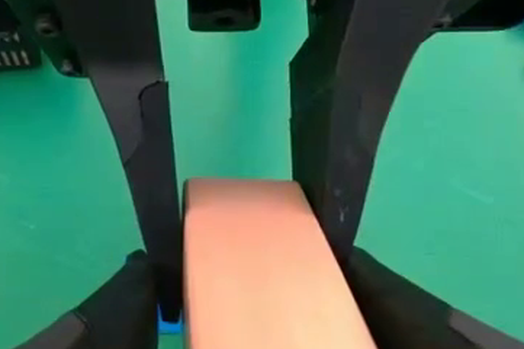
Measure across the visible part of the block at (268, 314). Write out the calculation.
Real size ≈ 2.9 cm
Edges: (185, 314), (360, 314)
Size in pixels = 360 - 185 = 175 px
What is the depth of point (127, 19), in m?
0.100
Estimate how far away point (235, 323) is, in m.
0.074
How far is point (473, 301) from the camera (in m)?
0.236
